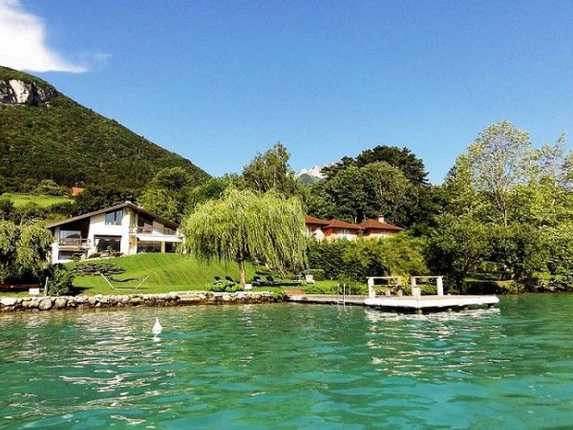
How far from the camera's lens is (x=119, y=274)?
38.4 m

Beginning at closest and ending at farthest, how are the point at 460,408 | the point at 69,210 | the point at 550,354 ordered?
the point at 460,408
the point at 550,354
the point at 69,210

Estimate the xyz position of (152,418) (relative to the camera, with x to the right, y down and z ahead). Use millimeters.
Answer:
(-1879, 2840, 6136)

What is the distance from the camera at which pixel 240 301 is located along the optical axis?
2855cm

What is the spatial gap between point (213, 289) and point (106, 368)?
2075 centimetres

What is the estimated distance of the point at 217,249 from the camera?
30.8m

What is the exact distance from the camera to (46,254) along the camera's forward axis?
2841cm

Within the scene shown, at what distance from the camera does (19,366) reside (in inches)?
390

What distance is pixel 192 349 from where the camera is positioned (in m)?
11.9

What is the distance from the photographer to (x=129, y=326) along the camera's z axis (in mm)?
17339

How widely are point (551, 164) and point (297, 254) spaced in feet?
95.8

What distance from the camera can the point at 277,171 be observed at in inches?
2481

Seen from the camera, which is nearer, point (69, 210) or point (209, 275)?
point (209, 275)

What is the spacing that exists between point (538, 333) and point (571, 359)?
4.46m

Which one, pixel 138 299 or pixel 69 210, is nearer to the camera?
pixel 138 299

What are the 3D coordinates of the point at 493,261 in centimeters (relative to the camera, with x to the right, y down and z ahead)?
(1823, 409, 3902)

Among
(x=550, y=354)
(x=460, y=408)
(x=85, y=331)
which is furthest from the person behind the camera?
(x=85, y=331)

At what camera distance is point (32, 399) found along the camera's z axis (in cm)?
717

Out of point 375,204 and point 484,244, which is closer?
point 484,244

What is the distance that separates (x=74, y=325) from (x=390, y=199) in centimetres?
6532

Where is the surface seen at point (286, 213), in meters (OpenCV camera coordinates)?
(-0.04, -0.11, 33.06)

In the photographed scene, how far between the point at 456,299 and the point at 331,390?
59.3 ft

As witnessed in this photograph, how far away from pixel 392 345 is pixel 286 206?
21.9 meters
